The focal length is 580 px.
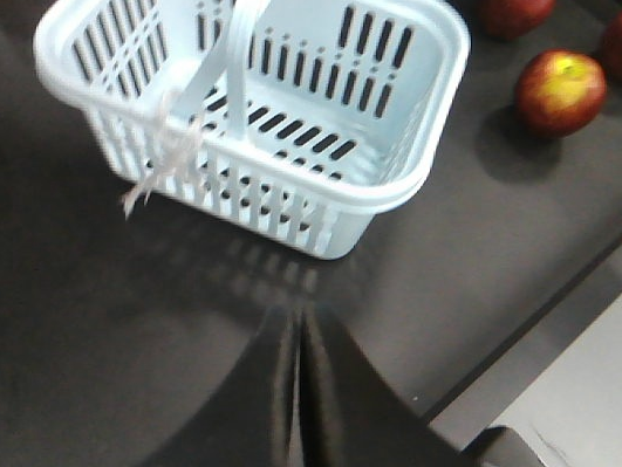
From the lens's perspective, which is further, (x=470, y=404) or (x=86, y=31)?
(x=86, y=31)

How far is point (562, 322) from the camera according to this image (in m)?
0.421

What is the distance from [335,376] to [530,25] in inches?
23.81

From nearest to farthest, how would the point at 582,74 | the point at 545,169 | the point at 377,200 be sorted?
the point at 377,200 < the point at 582,74 < the point at 545,169

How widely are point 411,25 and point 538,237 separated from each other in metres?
0.228

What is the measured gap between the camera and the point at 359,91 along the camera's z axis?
1.679ft

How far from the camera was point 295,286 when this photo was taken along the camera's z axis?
0.479 m

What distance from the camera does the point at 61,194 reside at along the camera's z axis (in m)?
0.486

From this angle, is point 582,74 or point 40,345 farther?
point 582,74

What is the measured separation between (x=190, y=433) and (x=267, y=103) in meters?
0.497

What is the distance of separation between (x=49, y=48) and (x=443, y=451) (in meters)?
0.383

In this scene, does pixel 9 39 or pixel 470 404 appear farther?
pixel 9 39

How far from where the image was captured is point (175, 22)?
507 millimetres

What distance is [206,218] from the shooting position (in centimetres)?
49.3

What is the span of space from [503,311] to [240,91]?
305 millimetres

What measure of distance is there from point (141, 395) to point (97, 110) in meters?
0.207

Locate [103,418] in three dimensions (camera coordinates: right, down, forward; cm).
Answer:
(-14.7, 13.1, 41.5)

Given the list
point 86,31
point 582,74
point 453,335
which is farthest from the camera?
point 582,74

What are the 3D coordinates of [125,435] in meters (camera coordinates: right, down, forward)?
(-0.131, 0.142, 0.413)

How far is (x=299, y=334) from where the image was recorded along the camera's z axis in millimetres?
105

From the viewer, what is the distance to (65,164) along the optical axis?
0.499m

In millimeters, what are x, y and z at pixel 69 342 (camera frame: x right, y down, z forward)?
(-181, 81, 435)

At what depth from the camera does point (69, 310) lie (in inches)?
17.52
